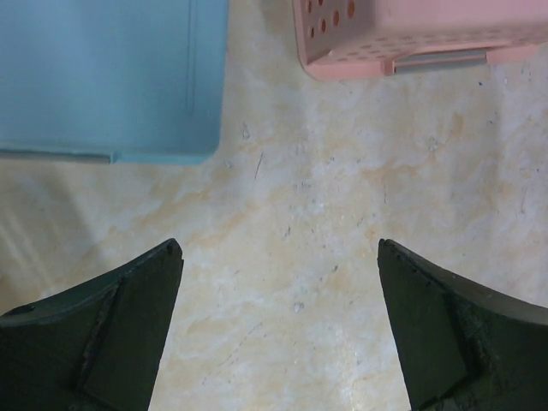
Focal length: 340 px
What's the camera depth reading for the pink perforated basket at (411, 34)?

16.4 centimeters

Now find how far the pink perforated basket at (411, 34) is from pixel (118, 334).

17.8 centimeters

Of pixel (80, 184) and pixel (118, 334), which has the smaller depth?

pixel (118, 334)

Which is at less depth: pixel (300, 310) or pixel (397, 327)?

pixel (397, 327)

What's the range from the camera to pixel (157, 215)?

22.6 centimeters

